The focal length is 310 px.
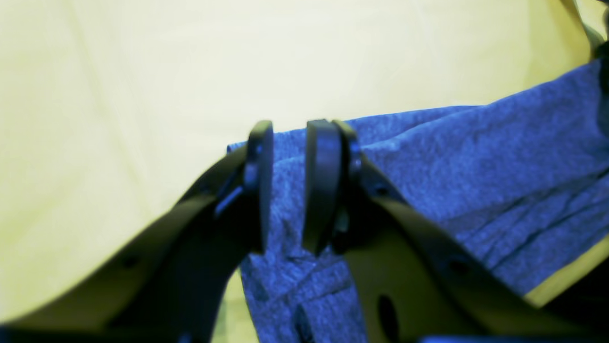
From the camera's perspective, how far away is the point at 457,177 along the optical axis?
0.868ft

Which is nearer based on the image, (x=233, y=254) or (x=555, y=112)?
(x=233, y=254)

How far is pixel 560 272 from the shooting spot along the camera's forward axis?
299 mm

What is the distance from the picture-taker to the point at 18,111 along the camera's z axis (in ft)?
0.58

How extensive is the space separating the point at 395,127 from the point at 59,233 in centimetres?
23.6

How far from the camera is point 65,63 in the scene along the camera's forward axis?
186mm

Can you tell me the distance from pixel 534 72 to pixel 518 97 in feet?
0.15

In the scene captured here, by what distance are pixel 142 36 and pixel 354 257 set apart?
199mm

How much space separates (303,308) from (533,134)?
273mm

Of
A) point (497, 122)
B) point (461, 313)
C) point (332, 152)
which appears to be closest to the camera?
point (461, 313)

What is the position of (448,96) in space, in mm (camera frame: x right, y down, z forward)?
(127, -67, 273)

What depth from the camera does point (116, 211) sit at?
0.19 metres

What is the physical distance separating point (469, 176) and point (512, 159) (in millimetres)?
55

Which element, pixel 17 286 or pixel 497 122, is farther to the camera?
pixel 497 122

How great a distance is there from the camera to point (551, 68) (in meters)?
0.32

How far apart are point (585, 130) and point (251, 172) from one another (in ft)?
1.25

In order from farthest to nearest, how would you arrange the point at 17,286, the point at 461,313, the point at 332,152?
the point at 17,286, the point at 332,152, the point at 461,313

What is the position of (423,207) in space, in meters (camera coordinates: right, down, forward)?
(0.093, 0.028, 0.244)

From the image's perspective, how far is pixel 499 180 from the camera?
27.6cm

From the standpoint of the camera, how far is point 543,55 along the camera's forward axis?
1.035 ft

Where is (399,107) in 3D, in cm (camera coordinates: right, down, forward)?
(7.9, -5.3, 25.6)

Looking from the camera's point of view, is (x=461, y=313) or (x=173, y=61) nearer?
(x=461, y=313)

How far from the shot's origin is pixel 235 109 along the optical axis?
215 millimetres
